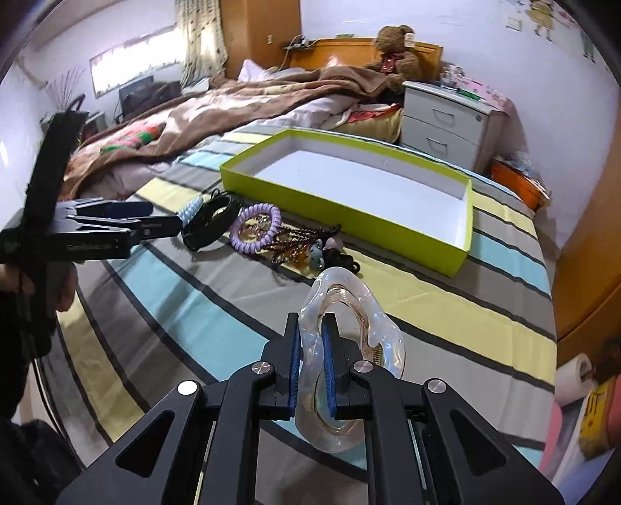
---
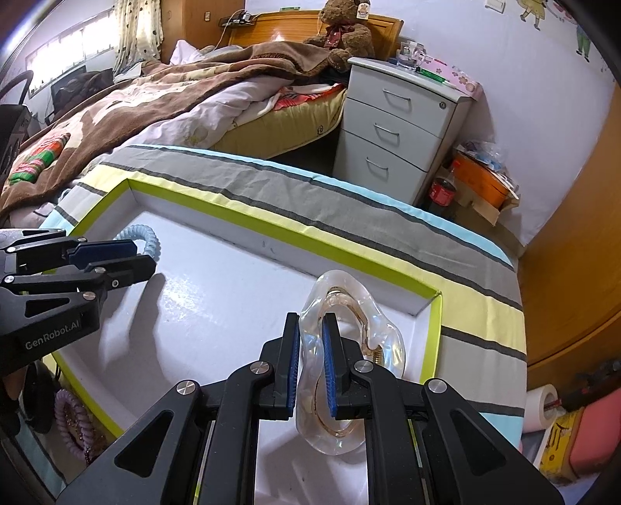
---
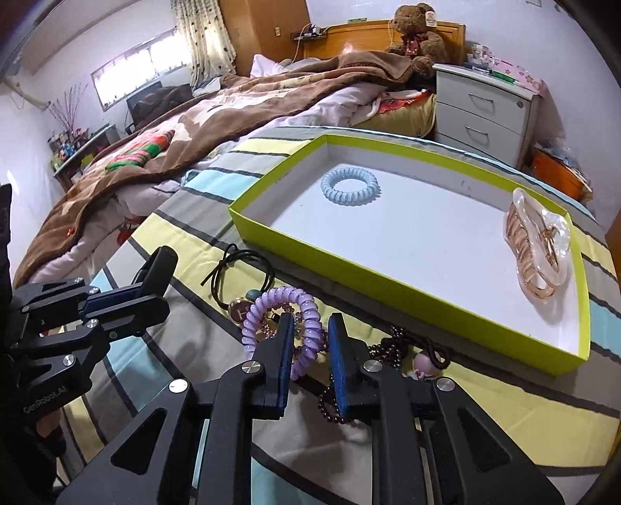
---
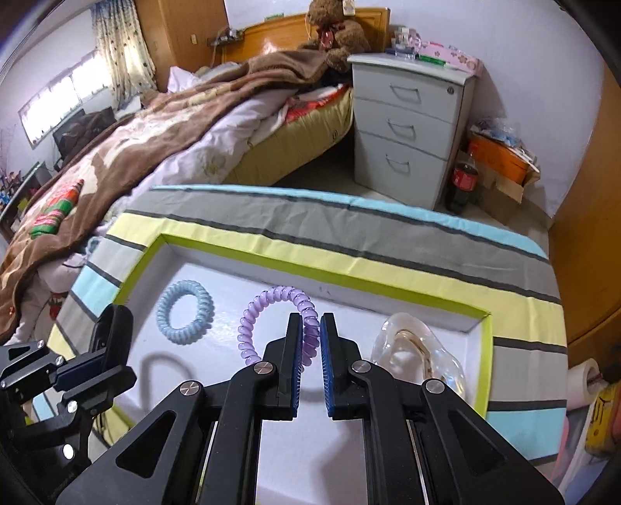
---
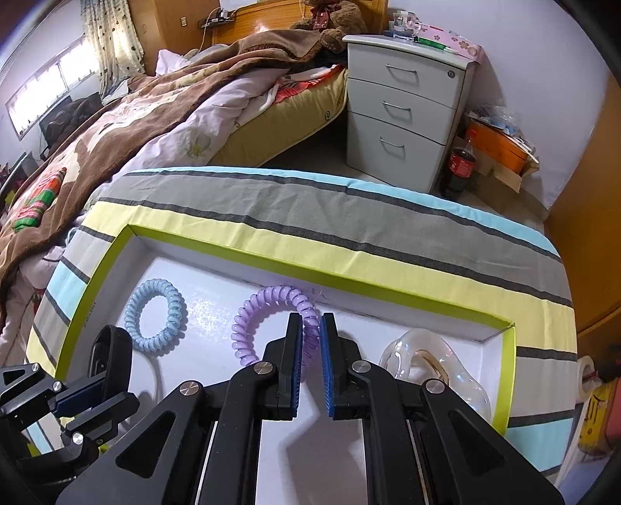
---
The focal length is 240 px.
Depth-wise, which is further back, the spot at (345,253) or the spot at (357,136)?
the spot at (357,136)

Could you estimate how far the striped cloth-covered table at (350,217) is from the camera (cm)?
17.7 cm

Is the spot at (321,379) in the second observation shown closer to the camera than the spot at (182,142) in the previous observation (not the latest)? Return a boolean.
true

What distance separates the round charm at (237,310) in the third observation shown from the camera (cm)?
14.1 cm

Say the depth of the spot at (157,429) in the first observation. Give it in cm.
4.4 cm

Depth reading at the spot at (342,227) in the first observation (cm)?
21.6 cm

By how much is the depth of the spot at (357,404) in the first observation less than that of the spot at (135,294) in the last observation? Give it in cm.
8.6 cm

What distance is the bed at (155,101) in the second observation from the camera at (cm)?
56.4 cm

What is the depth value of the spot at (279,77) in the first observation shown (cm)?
115.9 cm

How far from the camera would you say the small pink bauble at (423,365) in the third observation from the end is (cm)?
10.5 cm

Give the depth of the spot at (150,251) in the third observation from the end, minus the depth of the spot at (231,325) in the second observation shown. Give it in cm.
8.2 cm

